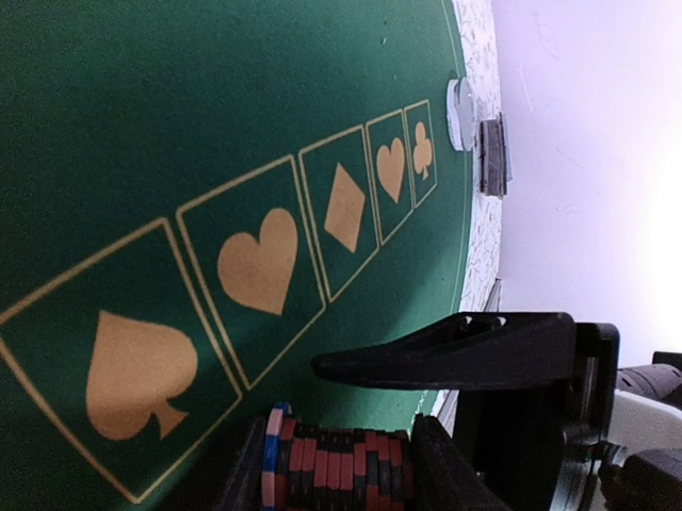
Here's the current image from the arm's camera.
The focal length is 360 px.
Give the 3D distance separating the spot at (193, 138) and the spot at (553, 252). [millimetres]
Between the spot at (193, 138) and the spot at (553, 252), the distance is 715 millimeters.
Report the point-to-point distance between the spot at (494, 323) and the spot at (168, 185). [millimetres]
A string stretched from the spot at (494, 323) to the spot at (168, 185) would measure 112 millimeters.
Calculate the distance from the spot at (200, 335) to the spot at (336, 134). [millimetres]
From the spot at (200, 335) to the spot at (336, 134) it is 80 millimeters.
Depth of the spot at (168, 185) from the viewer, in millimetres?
The distance from the camera to the spot at (168, 185) comes out to 70 millimeters.
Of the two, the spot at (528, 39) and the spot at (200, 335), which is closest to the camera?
The nearer to the camera, of the spot at (528, 39) and the spot at (200, 335), is the spot at (200, 335).
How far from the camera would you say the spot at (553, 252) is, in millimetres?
The distance from the camera to the spot at (553, 252) is 626 millimeters.
